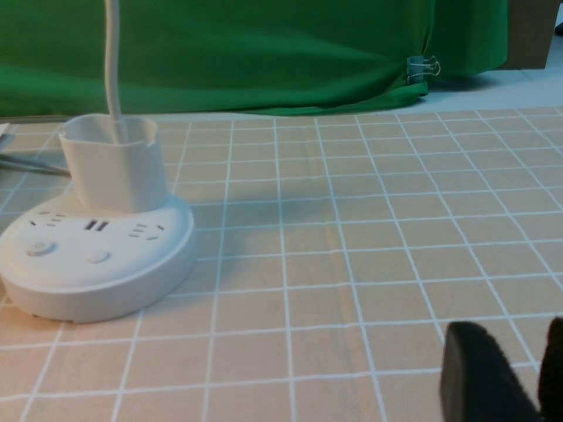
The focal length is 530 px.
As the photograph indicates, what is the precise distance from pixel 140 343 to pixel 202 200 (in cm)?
16.3

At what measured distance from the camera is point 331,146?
1.802 feet

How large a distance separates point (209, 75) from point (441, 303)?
15.31 inches

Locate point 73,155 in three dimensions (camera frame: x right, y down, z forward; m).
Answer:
(-0.144, -0.038, 0.383)

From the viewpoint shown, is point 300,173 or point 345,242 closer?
point 345,242

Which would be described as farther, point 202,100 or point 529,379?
point 202,100

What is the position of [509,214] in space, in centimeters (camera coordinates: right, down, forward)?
(19.0, 0.3, 43.4)

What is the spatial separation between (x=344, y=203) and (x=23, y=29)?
0.391 meters

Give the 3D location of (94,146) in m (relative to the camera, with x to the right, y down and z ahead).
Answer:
(-0.126, -0.044, 0.373)

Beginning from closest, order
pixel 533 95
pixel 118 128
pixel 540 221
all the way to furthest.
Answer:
pixel 118 128 → pixel 540 221 → pixel 533 95

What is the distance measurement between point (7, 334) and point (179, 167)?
22.3cm

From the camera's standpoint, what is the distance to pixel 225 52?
0.601 meters

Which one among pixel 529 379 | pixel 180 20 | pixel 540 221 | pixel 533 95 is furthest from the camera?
pixel 533 95

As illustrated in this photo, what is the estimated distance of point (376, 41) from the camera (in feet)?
1.969

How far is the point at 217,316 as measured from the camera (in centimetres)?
34.8

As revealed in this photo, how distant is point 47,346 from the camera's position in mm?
333

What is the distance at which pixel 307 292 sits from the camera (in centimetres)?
36.3

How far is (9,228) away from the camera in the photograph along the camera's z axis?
390mm

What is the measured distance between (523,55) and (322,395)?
0.604 metres

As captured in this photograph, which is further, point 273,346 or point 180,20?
point 180,20

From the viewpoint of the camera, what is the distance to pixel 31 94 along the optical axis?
1.970ft

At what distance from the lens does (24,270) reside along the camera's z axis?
1.147ft

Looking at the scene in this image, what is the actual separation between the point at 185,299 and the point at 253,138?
25.1 cm
